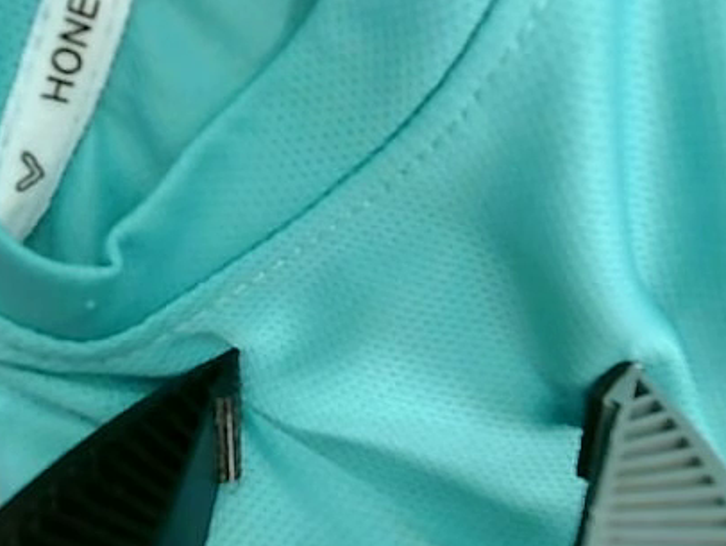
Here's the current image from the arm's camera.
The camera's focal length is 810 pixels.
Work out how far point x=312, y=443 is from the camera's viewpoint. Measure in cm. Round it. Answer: The camera is 12 cm from point x=312, y=443.
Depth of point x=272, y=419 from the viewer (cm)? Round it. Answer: 12 cm or so.
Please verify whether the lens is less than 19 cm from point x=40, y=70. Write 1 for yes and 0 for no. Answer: 1
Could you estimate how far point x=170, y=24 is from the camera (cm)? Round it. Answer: It's 10 cm away.
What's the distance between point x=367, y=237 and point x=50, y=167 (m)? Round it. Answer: It's about 0.04 m.
